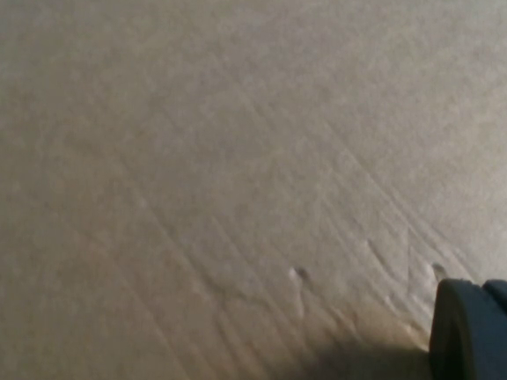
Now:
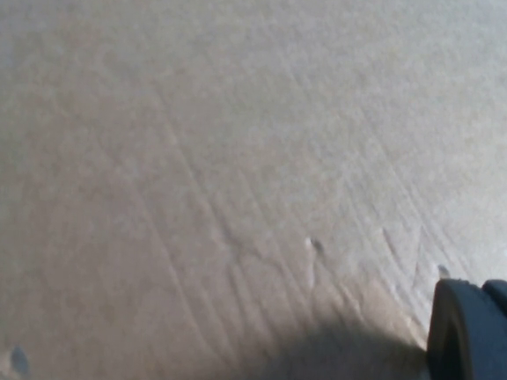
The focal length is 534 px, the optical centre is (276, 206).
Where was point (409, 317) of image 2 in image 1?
[408, 324]
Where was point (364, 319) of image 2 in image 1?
[361, 337]
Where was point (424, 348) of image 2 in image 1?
[427, 352]
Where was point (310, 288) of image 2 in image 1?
[300, 318]
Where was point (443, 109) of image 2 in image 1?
[415, 101]
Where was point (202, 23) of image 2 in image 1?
[155, 80]
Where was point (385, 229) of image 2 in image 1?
[370, 240]
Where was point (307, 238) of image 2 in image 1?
[291, 269]
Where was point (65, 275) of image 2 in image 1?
[56, 360]
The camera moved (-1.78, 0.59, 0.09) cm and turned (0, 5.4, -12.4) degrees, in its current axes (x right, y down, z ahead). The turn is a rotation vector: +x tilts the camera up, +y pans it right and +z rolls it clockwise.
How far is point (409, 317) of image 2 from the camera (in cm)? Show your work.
Same point in image 1: (408, 324)
Lens distortion: small
With the camera's turn undone = (408, 324) rotated by (0, -5.4, 12.4) degrees = (328, 342)
Disparity in x = 328 − 409 = -81 px
Pixels from centre = 328 − 276 = 52 px
Depth = (focal length × move right − pixels from centre × move ahead) ÷ disparity = (534 × (-1.78) − 52 × 0.09) ÷ (-81) = (-950.52 − 4.68) ÷ (-81) = -955.2 ÷ (-81) = 11.8 cm
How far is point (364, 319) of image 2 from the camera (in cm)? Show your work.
Same point in image 1: (361, 337)
Lens distortion: small
With the camera's turn undone = (361, 337) rotated by (0, -5.4, 12.4) degrees = (281, 346)
Disparity in x = 281 − 364 = -83 px
Pixels from centre = 281 − 276 = 5 px
Depth = (focal length × move right − pixels from centre × move ahead) ÷ disparity = (534 × (-1.78) − 5 × 0.09) ÷ (-83) = (-950.52 − 0.45) ÷ (-83) = -950.97 ÷ (-83) = 11.5 cm
